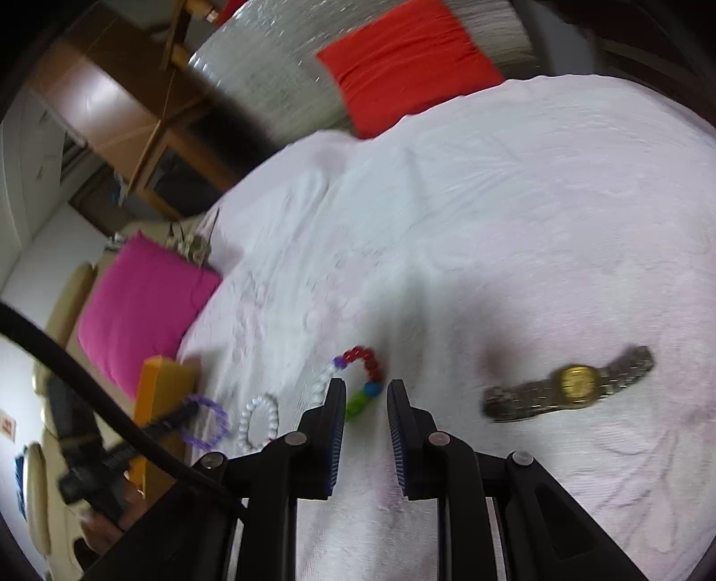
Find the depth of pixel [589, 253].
133 millimeters
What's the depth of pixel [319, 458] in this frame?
74 millimeters
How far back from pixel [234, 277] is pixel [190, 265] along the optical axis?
83 millimeters
